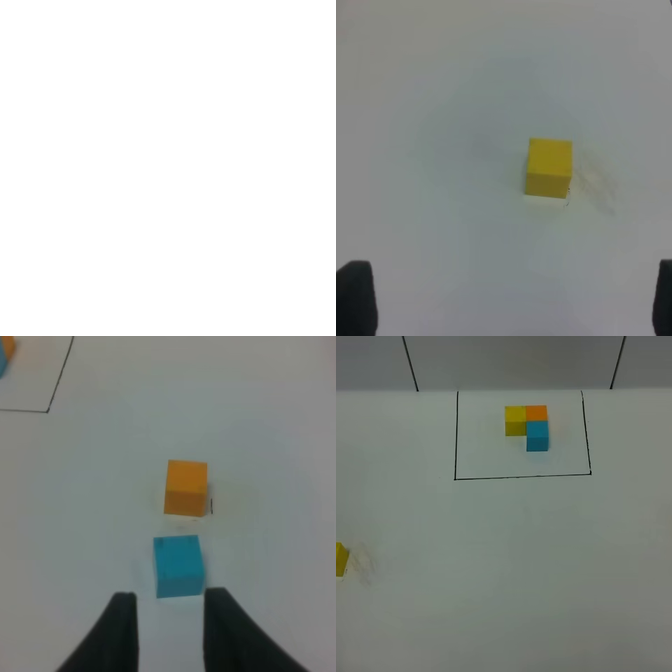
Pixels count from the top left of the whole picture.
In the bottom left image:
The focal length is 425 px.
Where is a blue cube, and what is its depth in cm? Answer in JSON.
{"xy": [178, 565], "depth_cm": 35.7}
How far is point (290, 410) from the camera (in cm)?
54.3
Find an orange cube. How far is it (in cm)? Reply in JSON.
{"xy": [187, 486], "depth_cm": 40.5}
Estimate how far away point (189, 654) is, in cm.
34.6
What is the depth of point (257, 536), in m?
0.421
